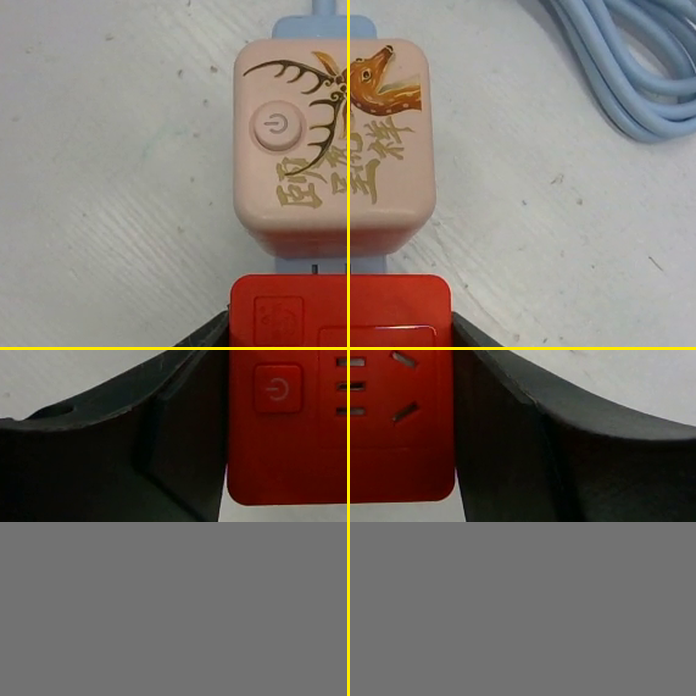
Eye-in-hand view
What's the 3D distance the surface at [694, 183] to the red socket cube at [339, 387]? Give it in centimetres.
about 21.3cm
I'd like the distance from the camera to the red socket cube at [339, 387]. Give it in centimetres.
about 12.4cm
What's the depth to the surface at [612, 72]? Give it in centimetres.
about 22.3cm
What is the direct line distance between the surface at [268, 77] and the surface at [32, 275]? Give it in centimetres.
about 15.8cm
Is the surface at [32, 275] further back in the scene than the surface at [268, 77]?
yes
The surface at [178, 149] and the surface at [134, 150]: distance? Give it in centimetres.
about 2.0cm
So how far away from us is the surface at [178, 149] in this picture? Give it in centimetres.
about 22.0cm
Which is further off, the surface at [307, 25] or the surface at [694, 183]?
the surface at [694, 183]
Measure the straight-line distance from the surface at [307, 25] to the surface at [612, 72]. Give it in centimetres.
about 14.4cm
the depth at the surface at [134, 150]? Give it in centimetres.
about 21.9cm
